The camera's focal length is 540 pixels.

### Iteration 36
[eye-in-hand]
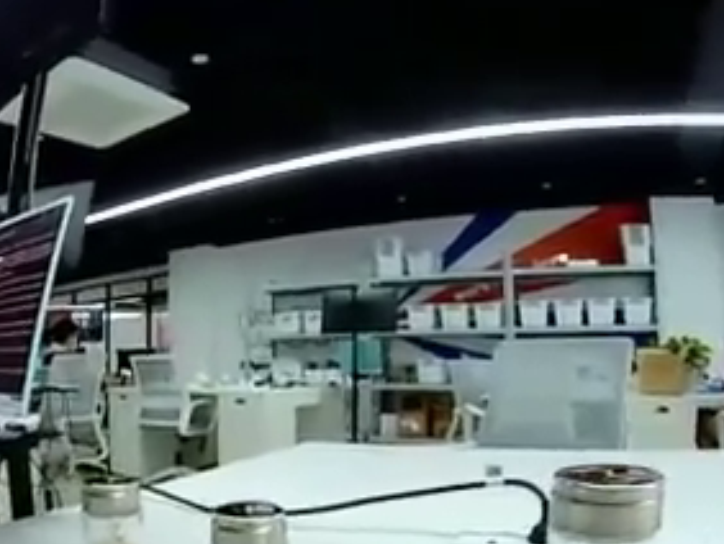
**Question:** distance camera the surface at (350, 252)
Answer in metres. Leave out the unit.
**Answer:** 5.39

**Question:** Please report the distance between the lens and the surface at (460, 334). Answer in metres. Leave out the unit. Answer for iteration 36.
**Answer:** 5.08


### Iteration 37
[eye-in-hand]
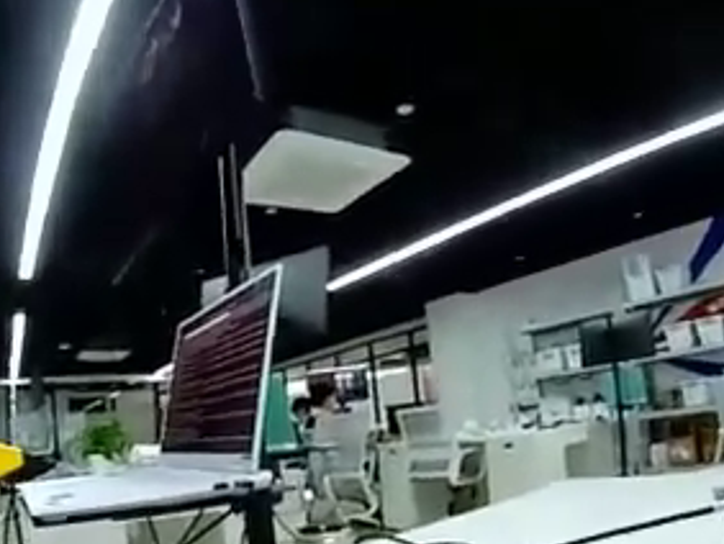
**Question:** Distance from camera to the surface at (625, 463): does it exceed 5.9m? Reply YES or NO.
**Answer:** NO


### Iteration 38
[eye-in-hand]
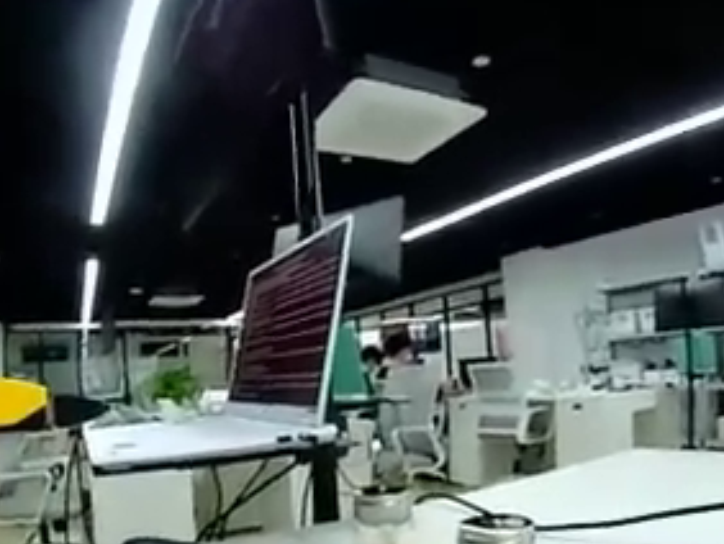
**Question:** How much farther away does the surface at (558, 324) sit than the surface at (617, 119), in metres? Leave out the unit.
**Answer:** 1.39


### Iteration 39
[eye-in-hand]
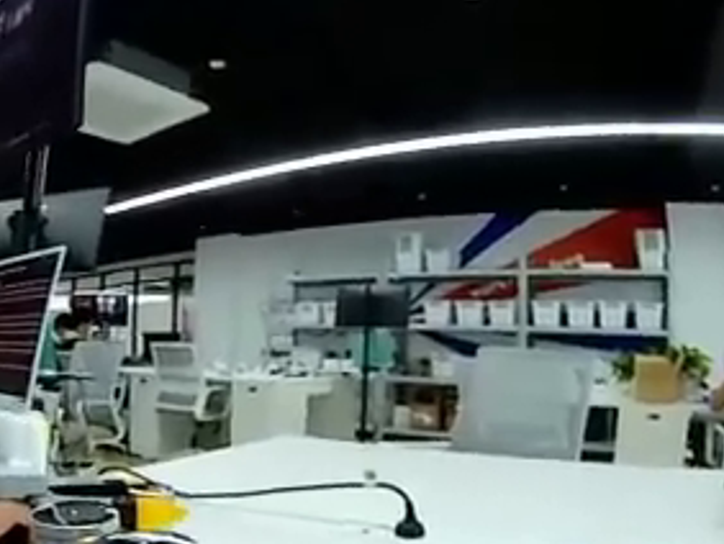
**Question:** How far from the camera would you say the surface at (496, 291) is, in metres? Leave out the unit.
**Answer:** 5.20

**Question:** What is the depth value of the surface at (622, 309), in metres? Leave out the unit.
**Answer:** 4.56

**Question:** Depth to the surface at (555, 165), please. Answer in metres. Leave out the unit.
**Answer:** 4.84

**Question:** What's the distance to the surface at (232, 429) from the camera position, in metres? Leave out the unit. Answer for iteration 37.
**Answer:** 0.61

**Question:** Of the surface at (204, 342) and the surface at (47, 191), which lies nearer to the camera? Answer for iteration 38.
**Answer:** surface at (47, 191)

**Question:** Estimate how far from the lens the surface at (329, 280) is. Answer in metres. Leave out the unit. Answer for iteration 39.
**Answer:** 5.59

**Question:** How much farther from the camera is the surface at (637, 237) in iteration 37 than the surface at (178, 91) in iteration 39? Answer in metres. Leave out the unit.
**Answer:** 1.77

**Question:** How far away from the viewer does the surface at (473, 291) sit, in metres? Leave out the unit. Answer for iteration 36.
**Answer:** 5.13

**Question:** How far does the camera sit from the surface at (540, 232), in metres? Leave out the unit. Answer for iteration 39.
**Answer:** 5.15

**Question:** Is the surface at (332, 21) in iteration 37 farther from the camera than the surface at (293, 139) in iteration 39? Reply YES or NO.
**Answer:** NO

